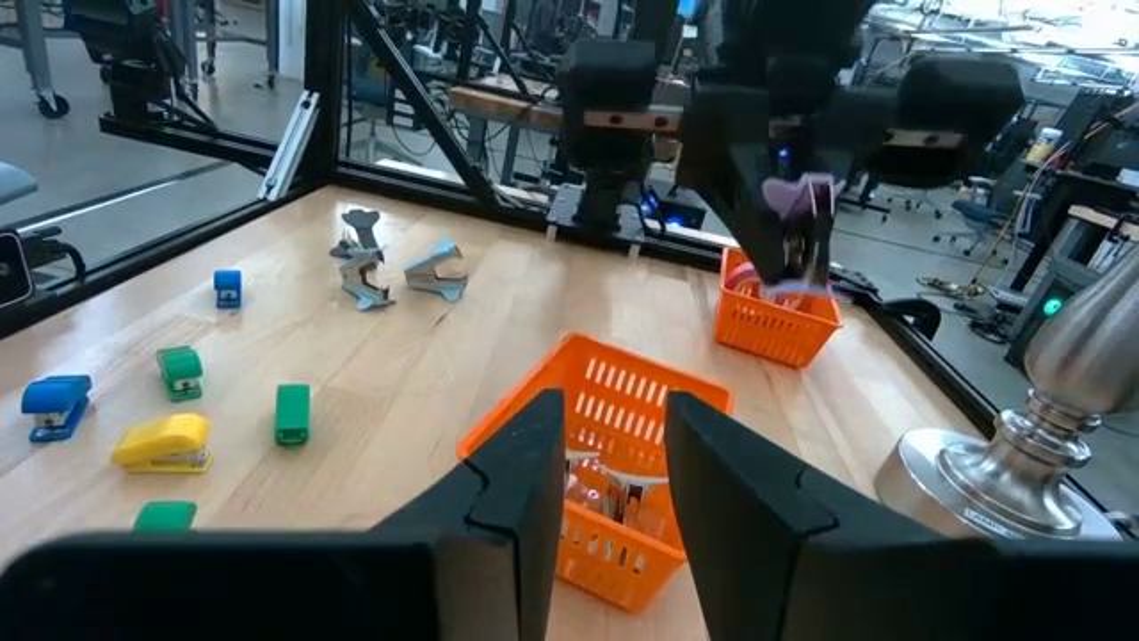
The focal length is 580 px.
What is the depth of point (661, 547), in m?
0.234
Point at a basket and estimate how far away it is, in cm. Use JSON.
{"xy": [780, 332], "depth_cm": 52.2}
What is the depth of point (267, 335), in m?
0.404
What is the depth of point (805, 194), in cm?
22.1
